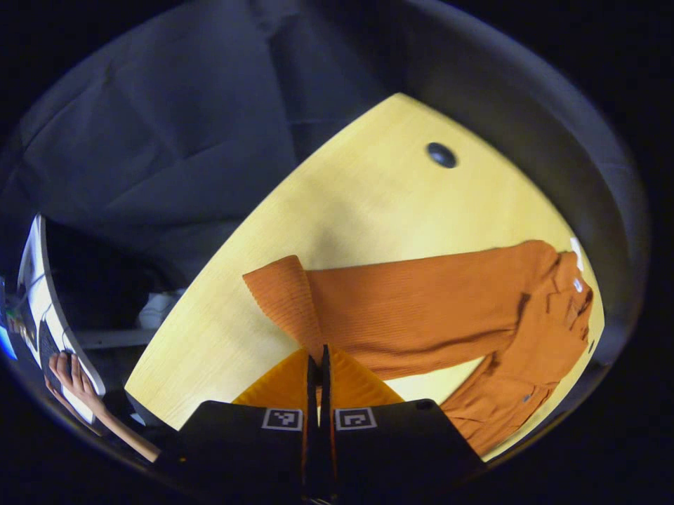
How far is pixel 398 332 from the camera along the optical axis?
21.1 centimetres

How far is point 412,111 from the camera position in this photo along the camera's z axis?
1.063 ft

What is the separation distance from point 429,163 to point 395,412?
13.60 inches

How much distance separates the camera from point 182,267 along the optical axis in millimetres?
703

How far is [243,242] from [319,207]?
9.5 centimetres

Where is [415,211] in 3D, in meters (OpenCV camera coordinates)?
(0.101, -0.060, 0.270)

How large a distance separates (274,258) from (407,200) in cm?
18.2

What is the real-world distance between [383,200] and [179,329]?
0.294 m

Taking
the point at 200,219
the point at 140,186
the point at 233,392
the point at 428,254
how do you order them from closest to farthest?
the point at 233,392
the point at 428,254
the point at 140,186
the point at 200,219

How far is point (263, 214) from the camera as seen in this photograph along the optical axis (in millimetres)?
240

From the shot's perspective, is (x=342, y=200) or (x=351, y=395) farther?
(x=342, y=200)

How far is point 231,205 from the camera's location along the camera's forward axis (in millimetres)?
598

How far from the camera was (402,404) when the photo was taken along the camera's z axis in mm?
66

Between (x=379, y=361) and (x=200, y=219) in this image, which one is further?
(x=200, y=219)

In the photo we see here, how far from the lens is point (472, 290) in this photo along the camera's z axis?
23.7cm

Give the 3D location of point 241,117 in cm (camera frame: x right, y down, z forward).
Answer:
(-19.0, -32.0, 35.3)

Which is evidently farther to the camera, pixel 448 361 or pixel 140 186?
pixel 140 186

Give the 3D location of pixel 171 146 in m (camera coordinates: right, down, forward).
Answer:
(-0.344, -0.263, 0.328)

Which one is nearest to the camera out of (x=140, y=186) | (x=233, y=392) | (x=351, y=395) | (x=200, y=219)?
(x=351, y=395)

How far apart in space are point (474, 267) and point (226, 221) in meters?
0.663

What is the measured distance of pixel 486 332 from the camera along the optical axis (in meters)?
0.218

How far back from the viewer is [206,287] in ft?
0.668

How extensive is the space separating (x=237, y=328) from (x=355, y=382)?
0.149m
